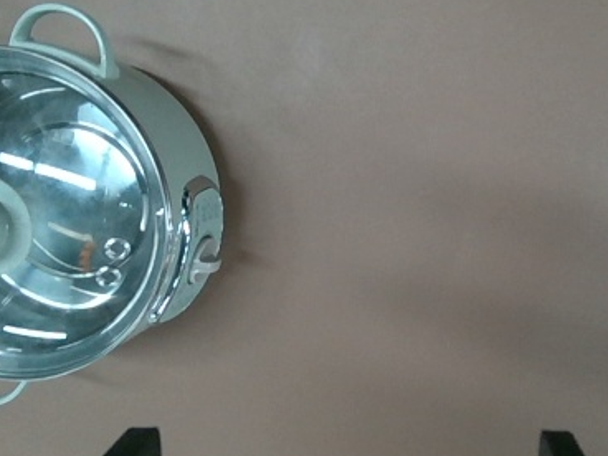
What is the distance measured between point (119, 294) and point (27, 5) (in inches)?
11.03

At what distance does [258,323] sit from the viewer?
0.615 meters

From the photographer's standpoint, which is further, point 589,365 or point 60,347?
point 589,365

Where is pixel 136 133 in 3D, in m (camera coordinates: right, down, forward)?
(-0.115, -0.066, 0.462)

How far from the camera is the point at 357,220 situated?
58.4cm

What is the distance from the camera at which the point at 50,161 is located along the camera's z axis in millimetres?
574

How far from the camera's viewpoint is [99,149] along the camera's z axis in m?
0.568

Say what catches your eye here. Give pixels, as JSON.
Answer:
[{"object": "glass lid", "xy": [22, 235]}]

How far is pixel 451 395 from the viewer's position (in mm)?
596

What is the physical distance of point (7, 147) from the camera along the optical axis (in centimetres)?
56.3

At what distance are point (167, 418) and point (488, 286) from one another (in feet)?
1.099

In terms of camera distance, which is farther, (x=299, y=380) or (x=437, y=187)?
(x=299, y=380)

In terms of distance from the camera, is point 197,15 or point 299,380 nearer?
point 197,15

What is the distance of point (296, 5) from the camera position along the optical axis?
1.849 feet

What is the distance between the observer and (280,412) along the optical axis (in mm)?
625

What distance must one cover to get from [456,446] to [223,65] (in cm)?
41.7

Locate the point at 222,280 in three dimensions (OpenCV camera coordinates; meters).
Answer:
(-0.074, 0.048, 0.614)

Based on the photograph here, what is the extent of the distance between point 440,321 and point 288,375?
0.154m
